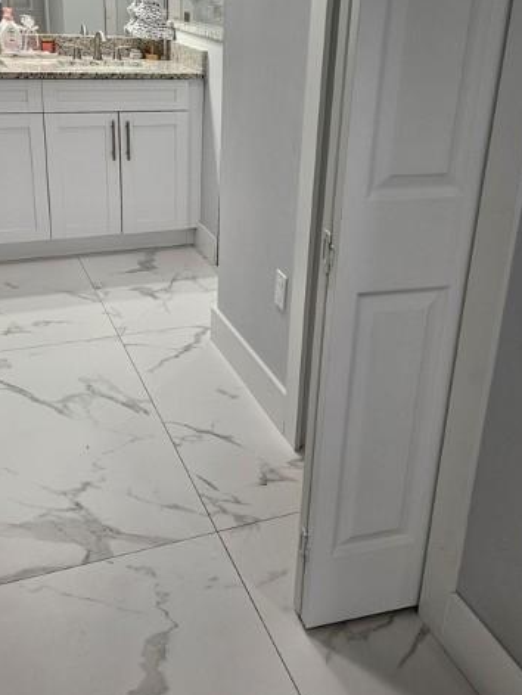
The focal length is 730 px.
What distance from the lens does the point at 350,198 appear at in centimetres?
128

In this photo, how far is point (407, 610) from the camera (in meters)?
1.77

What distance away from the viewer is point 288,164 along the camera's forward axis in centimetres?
209

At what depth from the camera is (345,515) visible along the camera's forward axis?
159cm

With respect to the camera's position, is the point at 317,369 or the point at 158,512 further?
the point at 158,512

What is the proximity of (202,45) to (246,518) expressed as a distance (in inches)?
93.7

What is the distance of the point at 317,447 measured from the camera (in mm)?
1511

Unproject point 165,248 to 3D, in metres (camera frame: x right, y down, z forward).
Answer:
(-0.50, -0.52, 3.81)

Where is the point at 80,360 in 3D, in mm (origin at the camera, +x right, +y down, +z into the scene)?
(-664, 44, 2722)

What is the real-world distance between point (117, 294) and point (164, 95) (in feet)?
3.23

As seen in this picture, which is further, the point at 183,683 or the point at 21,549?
the point at 21,549

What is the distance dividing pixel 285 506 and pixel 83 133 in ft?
6.88

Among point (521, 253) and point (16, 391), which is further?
point (16, 391)

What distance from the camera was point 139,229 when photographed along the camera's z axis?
11.9 feet

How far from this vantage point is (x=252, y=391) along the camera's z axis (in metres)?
2.55

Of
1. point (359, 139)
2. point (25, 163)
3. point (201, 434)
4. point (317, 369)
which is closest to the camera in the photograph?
point (359, 139)

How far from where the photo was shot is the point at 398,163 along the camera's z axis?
1.28 metres

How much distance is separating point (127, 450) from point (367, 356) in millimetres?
1065

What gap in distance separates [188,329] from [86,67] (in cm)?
140

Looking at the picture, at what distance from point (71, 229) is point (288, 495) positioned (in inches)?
77.6

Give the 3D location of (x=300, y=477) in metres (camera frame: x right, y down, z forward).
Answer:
(0.12, 0.38, 2.19)

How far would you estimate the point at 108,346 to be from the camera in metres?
2.83

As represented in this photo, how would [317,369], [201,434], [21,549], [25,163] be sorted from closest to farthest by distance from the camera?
1. [317,369]
2. [21,549]
3. [201,434]
4. [25,163]
